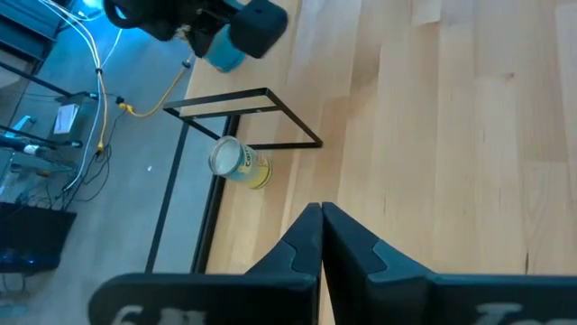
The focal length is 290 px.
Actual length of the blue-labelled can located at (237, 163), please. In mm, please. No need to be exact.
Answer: 111
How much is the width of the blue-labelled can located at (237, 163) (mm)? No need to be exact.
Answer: 62
